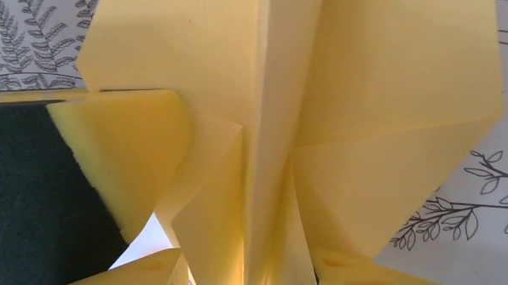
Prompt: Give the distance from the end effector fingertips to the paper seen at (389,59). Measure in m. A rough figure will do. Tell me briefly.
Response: That's about 0.07 metres.

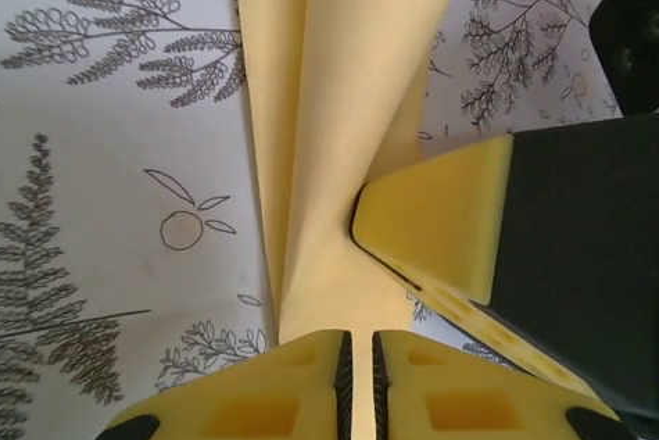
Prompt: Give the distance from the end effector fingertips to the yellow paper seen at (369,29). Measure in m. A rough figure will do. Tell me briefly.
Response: That's about 0.07 metres.

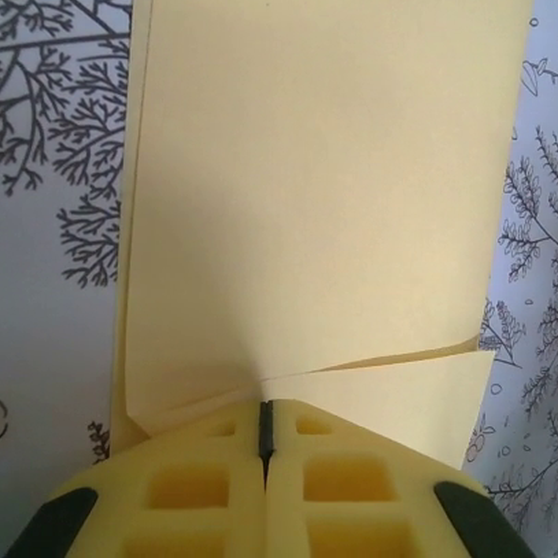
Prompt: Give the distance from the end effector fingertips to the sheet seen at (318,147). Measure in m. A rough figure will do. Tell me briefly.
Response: That's about 0.05 metres.

